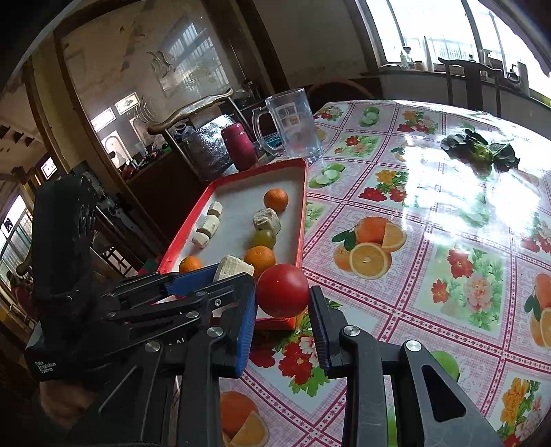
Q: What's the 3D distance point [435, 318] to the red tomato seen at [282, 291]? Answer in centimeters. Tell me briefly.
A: 14.1 cm or so.
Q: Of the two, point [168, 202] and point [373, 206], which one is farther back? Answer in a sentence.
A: Point [168, 202] lies farther out.
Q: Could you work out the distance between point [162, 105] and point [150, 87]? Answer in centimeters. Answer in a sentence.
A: It comes to 21.0 cm.
